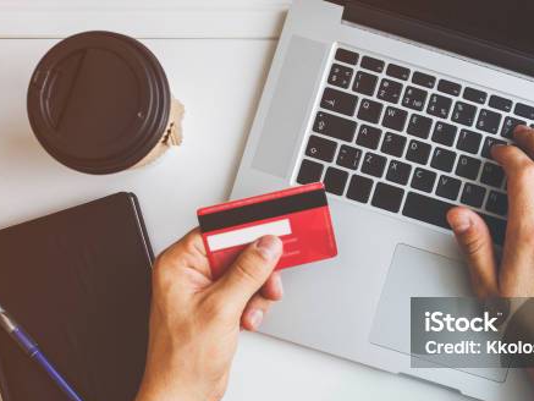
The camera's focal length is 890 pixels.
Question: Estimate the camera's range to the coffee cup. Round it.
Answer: It's 58 cm away.

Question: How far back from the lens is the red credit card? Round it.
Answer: 60 cm from the camera.

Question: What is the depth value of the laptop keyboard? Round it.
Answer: 64 cm or so.

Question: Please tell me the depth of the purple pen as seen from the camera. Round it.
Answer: Somewhere near 63 cm.

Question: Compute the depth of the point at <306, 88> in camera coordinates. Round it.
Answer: About 64 cm from the camera.

